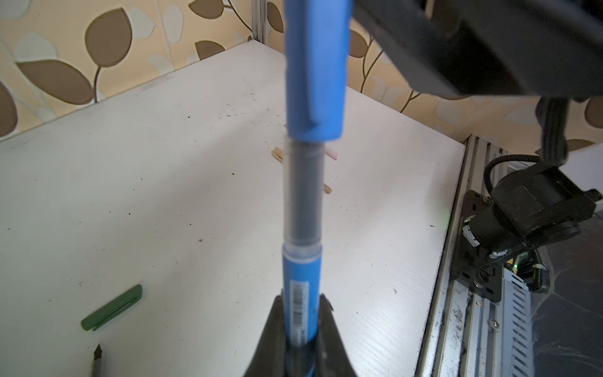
- depth to the green cap near (112, 308): 24cm
- the white table near (163, 170) depth value: 37cm
- the blue pen near (300, 294) observed depth: 6cm
- the point at (83, 148) camera range: 37cm
- the point at (222, 274) distance from viewpoint: 29cm
